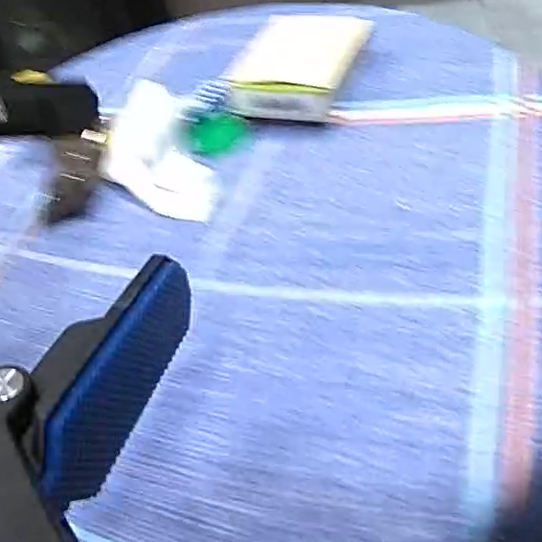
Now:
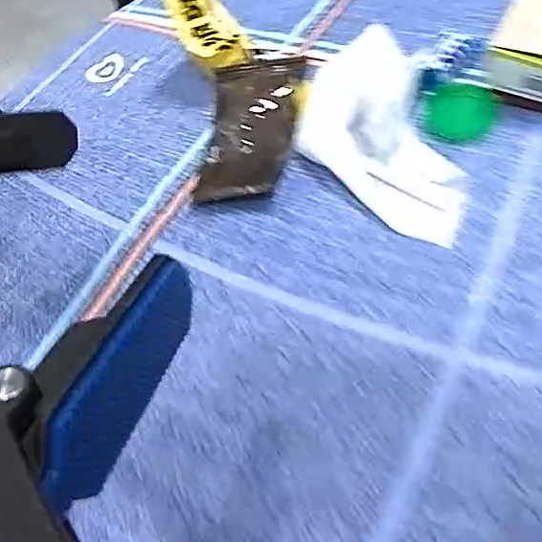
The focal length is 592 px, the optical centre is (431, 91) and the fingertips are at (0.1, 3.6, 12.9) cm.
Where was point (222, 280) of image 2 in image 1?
[61, 265]
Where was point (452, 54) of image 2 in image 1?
[215, 97]
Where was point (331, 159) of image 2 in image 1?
[125, 178]
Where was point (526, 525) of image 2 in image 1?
[234, 386]
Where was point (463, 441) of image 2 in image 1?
[199, 337]
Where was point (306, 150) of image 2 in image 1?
[109, 176]
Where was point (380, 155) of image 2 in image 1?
[155, 169]
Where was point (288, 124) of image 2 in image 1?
[95, 161]
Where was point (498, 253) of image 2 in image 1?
[231, 219]
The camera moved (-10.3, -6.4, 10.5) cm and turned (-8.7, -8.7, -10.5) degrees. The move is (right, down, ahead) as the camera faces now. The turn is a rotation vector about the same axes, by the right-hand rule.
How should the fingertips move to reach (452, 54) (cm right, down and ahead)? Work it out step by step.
Match in image 1: (215, 97)
Lens distortion: too large to triangulate
Estimated depth ~ 33.0 cm
Right of the camera = (x - centre x) * depth / focal length = (452 - 431) * 33.0 / 592 = 1.2 cm
Down from the camera = (y - centre y) * depth / focal length = (54 - 91) * 33.0 / 592 = -2.1 cm
From the fingertips = (right, down, depth) - fingertips = (1.2, -2.1, 33.0) - (0.1, 3.6, 12.9) = (1.1, -5.7, 20.1) cm
Between the fingers? no
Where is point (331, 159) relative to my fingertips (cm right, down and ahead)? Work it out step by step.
Match in image 1: (125, 178)
Lens distortion: significant, but it mostly cancels in the depth
Corrected for the turn = (125, 178) rotated by (8.7, 8.7, 10.5) degrees = (230, 40)
Parallax in y = 40 - 159 = -119 px
Pixels from centre = 40 - 91 = -51 px
Depth = (focal length * move down - pixels from centre * move ahead) / parallax = (592 * (-6.4) - (-51) * 10.5) / (-119) = (-3788.8 - (-535.5)) / (-119) = -3253.3 / (-119) = 27.3 cm
Right of the camera = (x - centre x) * depth / focal length = (331 - 431) * 27.3 / 592 = -4.6 cm
Down from the camera = (y - centre y) * depth / focal length = (159 - 91) * 27.3 / 592 = 3.1 cm
From the fingertips = (right, down, depth) - fingertips = (-4.6, 3.1, 27.3) - (0.1, 3.6, 12.9) = (-4.7, -0.5, 14.4) cm
Between the fingers? no
